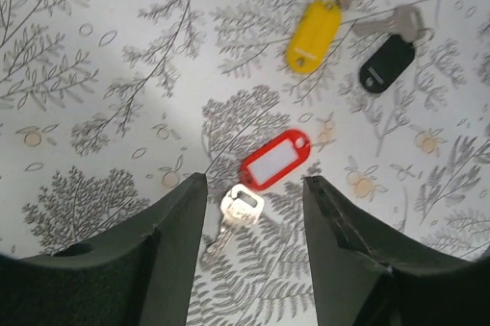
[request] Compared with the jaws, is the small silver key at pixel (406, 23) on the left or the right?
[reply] right
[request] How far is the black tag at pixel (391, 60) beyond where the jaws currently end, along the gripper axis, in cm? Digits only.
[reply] 11.3
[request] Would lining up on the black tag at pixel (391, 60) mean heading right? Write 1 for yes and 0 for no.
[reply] 1
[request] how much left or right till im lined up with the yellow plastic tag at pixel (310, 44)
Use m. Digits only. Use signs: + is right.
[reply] 0.033
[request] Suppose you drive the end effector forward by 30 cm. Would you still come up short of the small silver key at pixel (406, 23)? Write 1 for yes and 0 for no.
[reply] 0
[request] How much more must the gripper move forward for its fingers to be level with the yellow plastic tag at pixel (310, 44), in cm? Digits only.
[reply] 10.4
